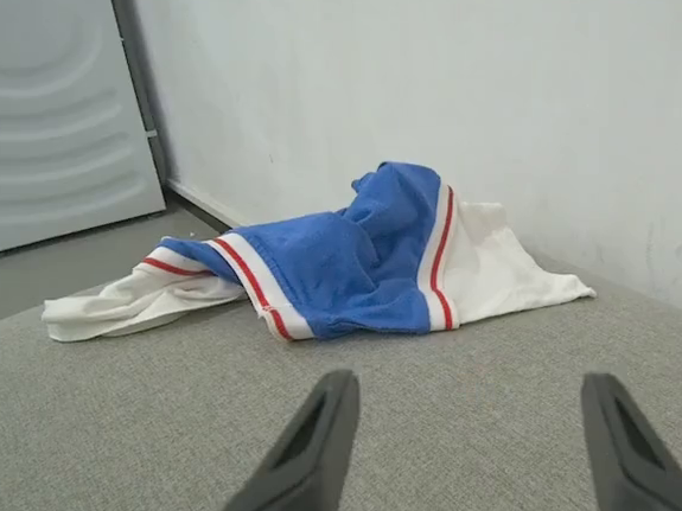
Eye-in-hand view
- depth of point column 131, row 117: 171.6 cm.
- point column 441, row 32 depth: 73.7 cm.
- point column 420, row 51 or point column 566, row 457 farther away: Point column 420, row 51.
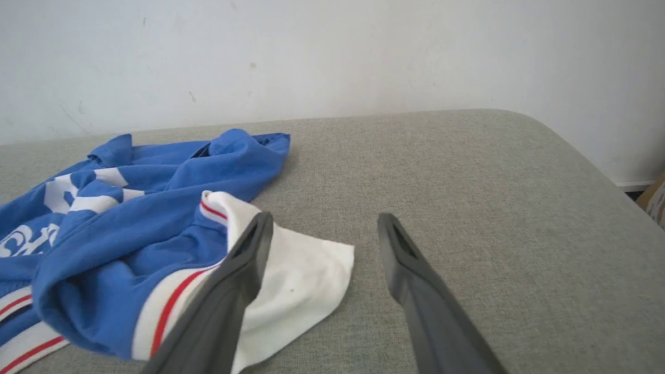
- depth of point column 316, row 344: 17.4 cm.
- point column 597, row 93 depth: 51.4 cm.
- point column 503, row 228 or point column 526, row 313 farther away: Point column 503, row 228.
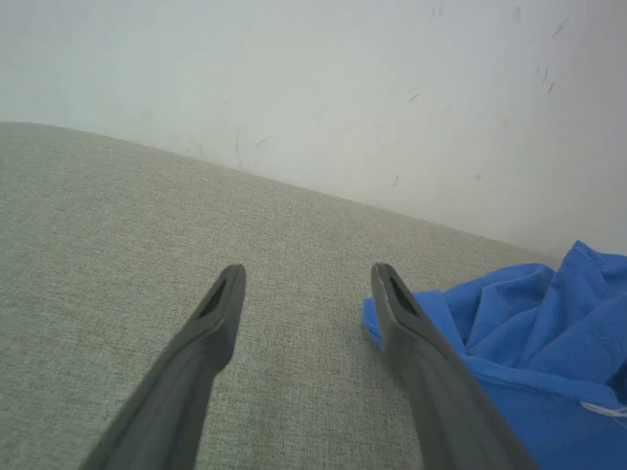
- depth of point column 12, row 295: 17.5 cm.
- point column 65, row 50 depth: 46.0 cm.
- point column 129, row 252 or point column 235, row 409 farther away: Point column 129, row 252.
